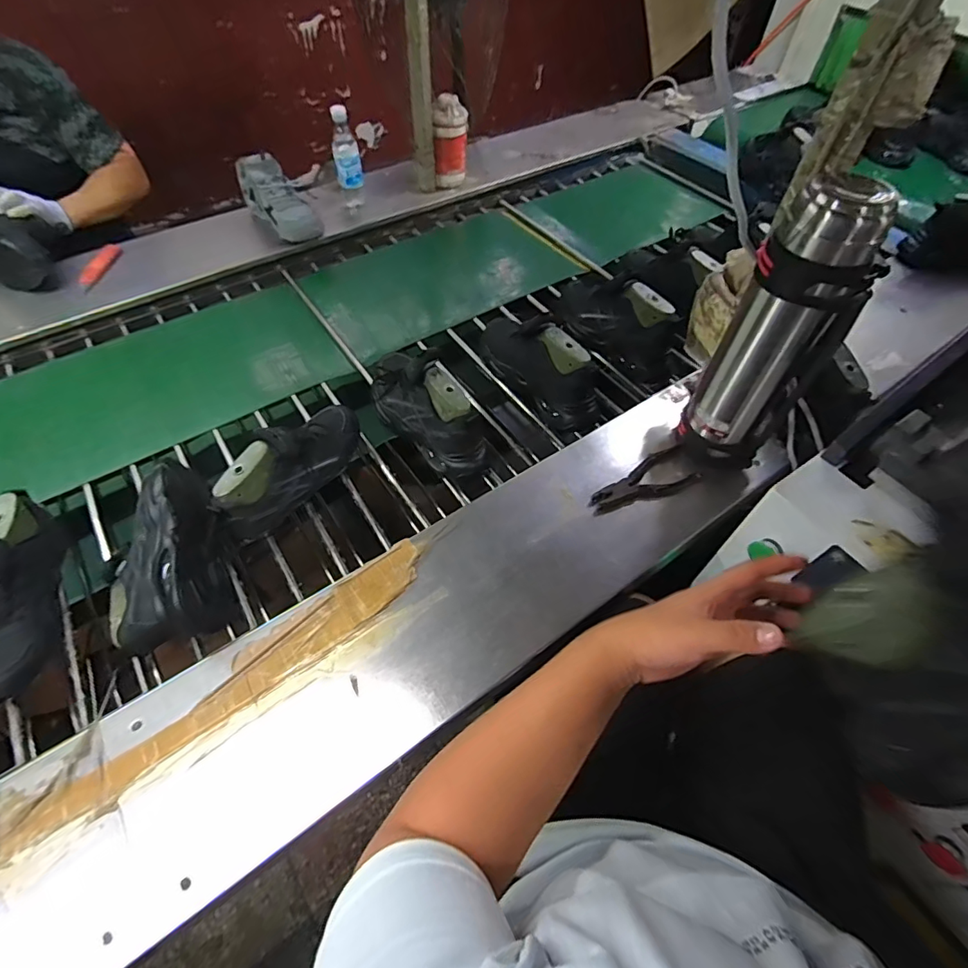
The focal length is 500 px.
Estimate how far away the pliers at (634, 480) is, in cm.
78.6
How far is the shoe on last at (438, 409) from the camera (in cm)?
82.4
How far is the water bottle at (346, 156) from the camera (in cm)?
119.4
